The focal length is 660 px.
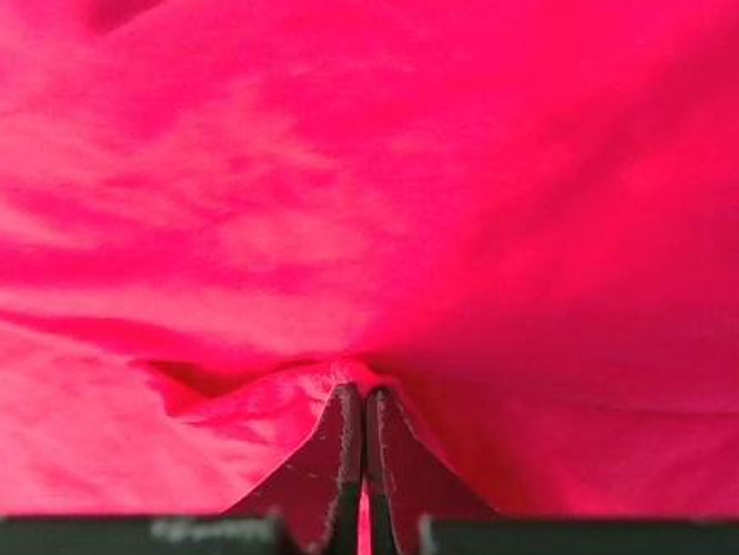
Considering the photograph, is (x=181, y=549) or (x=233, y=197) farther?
(x=233, y=197)

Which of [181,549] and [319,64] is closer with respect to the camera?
[181,549]

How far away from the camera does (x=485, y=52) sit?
122 millimetres

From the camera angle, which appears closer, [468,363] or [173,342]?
[468,363]

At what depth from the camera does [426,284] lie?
14.1 cm

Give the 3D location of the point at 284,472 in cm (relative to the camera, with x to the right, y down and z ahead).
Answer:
(-1.2, 2.8, 9.4)

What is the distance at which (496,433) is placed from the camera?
0.150 m

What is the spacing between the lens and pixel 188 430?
19.4 centimetres

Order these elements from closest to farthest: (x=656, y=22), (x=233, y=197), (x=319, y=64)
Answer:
(x=656, y=22) → (x=319, y=64) → (x=233, y=197)

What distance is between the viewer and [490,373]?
0.470 feet

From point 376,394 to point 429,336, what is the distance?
1.9 cm

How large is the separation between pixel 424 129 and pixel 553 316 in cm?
4.5

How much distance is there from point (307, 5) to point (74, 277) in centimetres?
10.5

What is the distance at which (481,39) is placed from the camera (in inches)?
4.78

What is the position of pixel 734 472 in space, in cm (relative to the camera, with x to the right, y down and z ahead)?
(7.4, 3.9, 12.9)

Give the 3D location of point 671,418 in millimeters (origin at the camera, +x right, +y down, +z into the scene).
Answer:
(61, 29, 132)

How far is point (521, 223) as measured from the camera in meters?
0.130

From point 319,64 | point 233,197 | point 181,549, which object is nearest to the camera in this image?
point 181,549

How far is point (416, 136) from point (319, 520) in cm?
8.4

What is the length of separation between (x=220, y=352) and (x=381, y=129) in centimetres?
7.6

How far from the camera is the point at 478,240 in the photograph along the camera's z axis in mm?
134

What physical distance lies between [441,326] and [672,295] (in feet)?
0.152

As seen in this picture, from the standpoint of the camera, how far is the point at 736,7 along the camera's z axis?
4.13 inches
